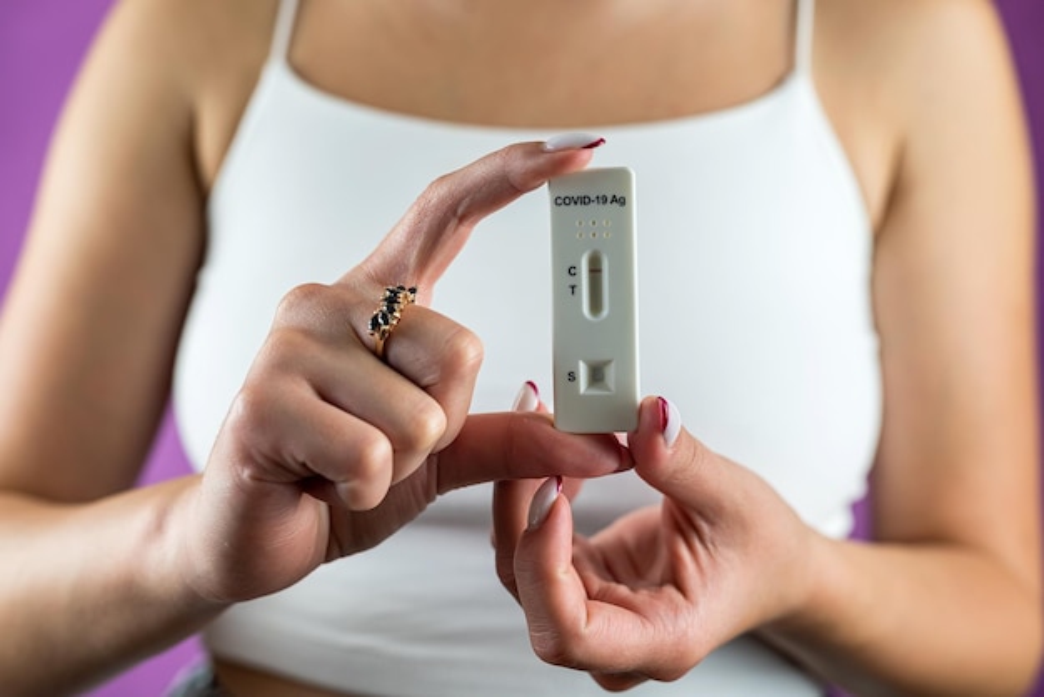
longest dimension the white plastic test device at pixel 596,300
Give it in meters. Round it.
0.07 m
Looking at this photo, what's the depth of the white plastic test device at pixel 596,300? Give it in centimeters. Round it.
51 cm
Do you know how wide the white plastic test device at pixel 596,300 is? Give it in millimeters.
22 mm
